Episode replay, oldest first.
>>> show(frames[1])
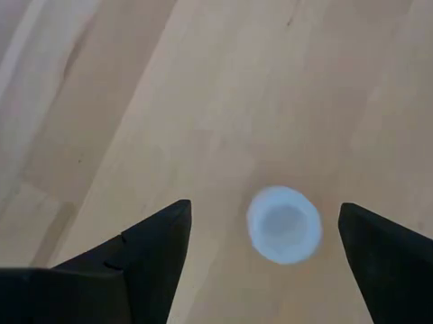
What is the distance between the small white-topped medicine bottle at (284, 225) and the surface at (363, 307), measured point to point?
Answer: 7.2 centimetres
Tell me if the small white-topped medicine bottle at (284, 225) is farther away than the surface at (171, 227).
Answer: Yes
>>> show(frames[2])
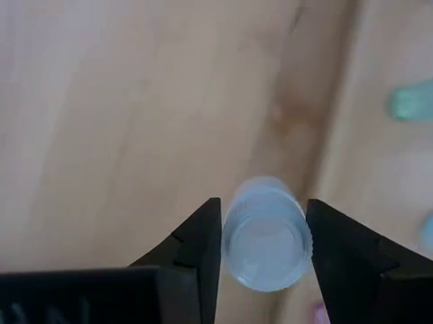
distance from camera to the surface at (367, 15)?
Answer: 18.5 centimetres
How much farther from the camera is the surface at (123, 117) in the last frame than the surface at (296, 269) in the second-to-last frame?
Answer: 4.0 centimetres
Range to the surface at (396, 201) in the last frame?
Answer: 19.7 centimetres
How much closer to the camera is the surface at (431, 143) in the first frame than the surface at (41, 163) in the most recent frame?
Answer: 4.6 centimetres
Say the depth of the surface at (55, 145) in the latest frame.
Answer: 21.8 centimetres
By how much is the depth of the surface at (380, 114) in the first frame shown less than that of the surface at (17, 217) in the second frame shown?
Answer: 4.2 centimetres
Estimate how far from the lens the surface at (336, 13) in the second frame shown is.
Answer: 22.7 centimetres
